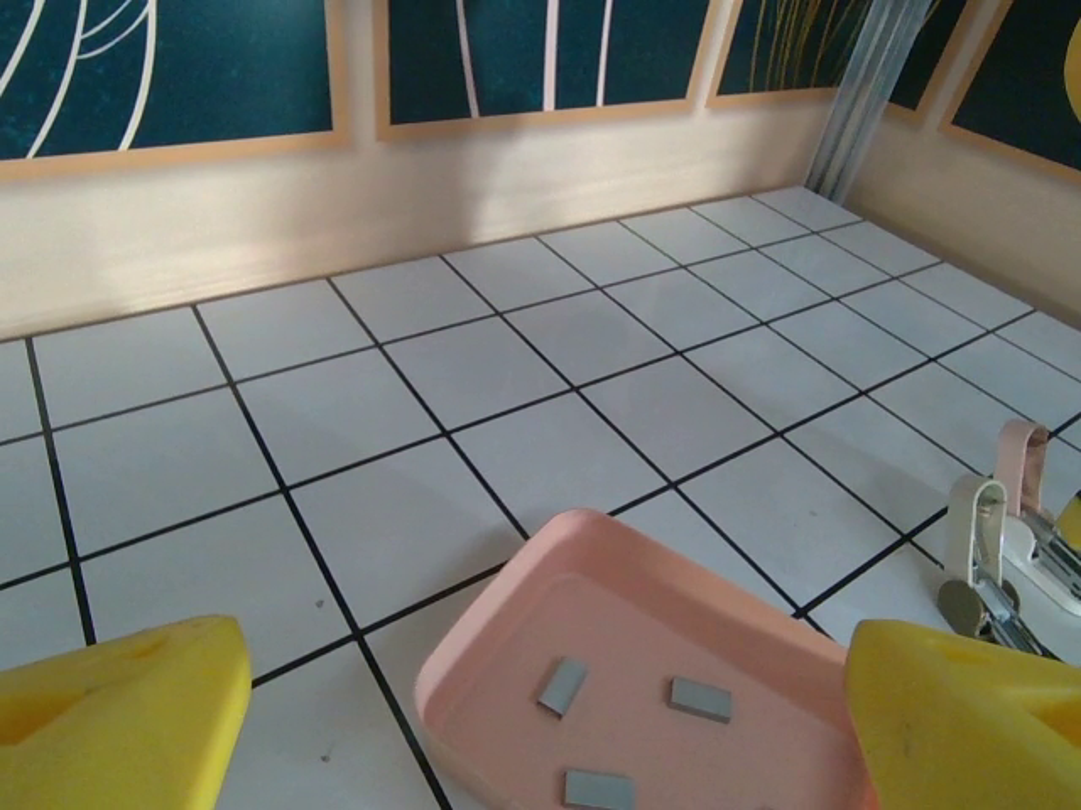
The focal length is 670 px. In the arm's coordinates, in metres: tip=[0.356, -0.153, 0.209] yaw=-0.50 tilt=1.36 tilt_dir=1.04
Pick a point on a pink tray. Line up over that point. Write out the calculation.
Pink tray: pixel (507, 591)
Spot straight below the gripper: below the image
Gap right in the image ~ 0.006 m
Gap up in the image ~ 0.132 m
Image right, in the arm's axes = (cos(yaw), sin(yaw)) = (cos(-0.50), sin(-0.50)) = (0.878, -0.479)
Image up, in the arm's axes = (-sin(yaw), cos(yaw)) = (0.479, 0.878)
Move = gap right * image right + gap up * image up = 0.006 * (0.878, -0.479) + 0.132 * (0.479, 0.878) = (0.068, 0.113) m
Goal = tip + move = (0.356, -0.153) + (0.068, 0.113) = (0.424, -0.040) m
Distance to move = sqrt(0.068**2 + 0.113**2) = 0.132 m
Lined up already (within 0.02 m)? 0.132 >= 0.02, so no
